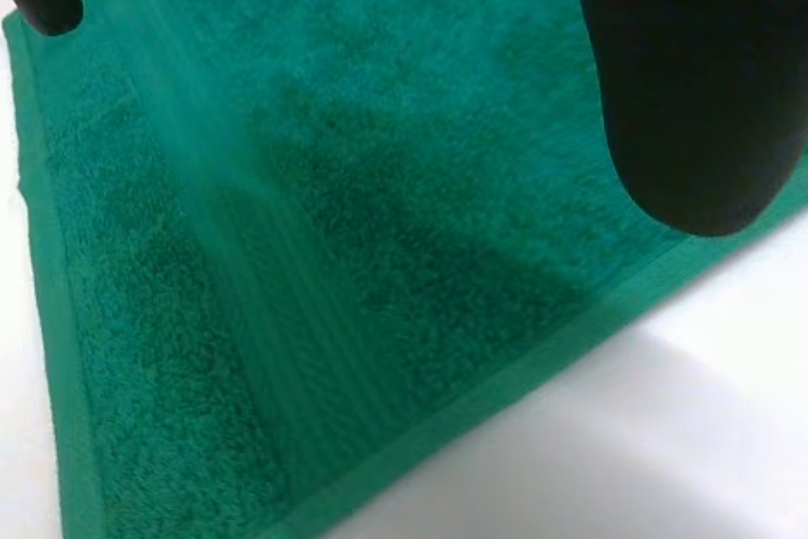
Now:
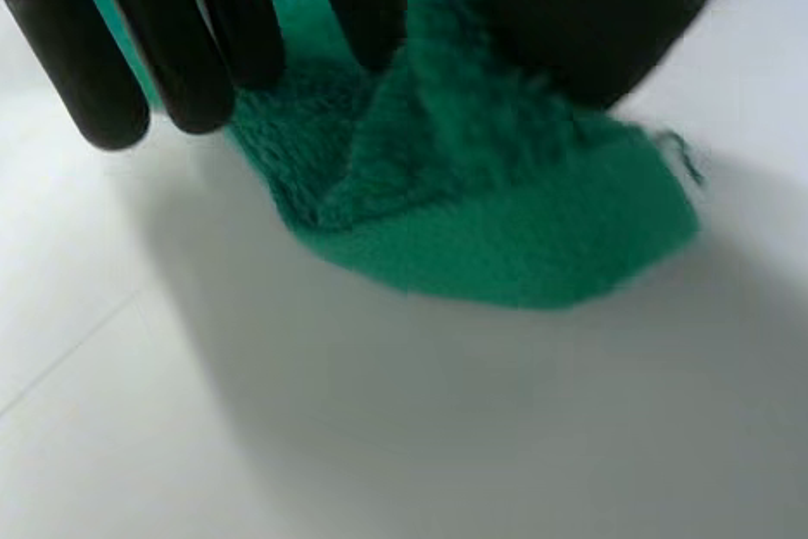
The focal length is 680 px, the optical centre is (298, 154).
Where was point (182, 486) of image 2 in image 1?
out of view
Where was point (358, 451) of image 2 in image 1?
out of view
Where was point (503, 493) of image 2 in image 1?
out of view
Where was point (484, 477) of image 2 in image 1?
out of view
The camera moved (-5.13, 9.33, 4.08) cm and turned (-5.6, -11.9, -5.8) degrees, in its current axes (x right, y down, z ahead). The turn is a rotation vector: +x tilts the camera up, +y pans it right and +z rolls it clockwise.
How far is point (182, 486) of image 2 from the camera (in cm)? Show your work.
In image 1: out of view, so can't triangulate
Depth: about 11.3 cm
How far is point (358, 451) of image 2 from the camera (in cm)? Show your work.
In image 1: out of view, so can't triangulate
Depth: about 10.3 cm
